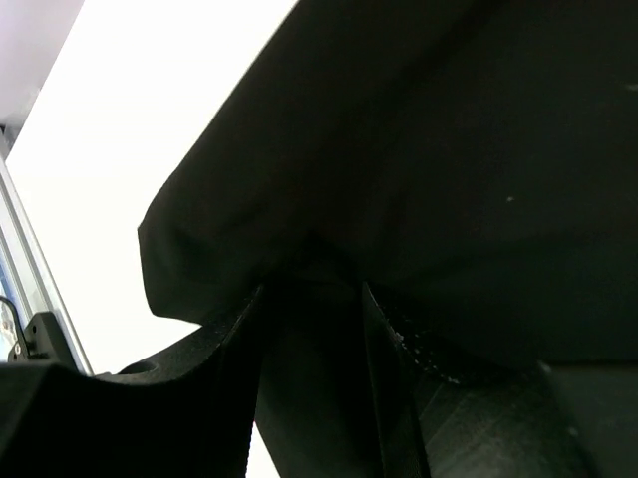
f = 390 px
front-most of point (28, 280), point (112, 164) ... point (112, 164)
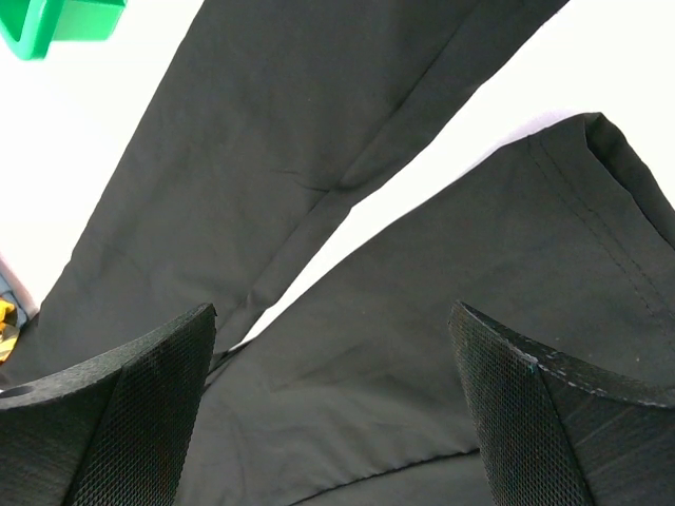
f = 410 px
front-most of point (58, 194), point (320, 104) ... point (320, 104)
